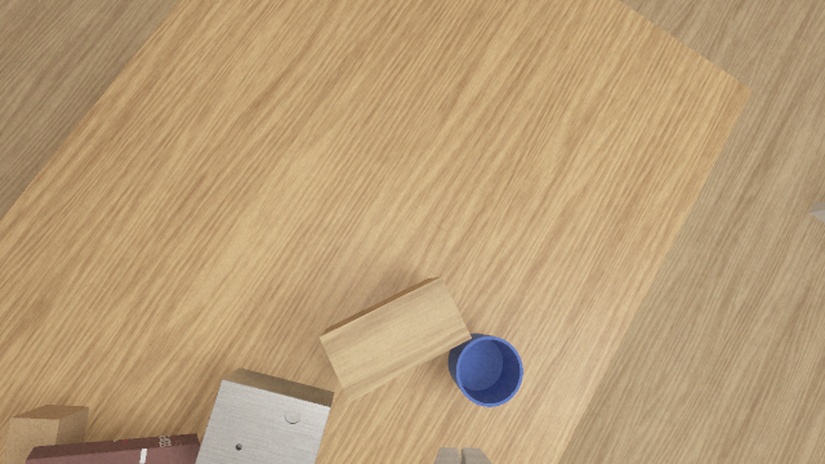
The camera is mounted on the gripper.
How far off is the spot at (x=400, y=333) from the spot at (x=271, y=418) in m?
0.13 m
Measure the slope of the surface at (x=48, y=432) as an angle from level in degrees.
0°
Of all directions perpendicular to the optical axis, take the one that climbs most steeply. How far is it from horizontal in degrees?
10°
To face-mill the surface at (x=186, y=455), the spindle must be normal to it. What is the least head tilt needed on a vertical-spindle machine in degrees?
24°
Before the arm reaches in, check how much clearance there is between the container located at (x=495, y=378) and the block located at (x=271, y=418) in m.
0.11 m
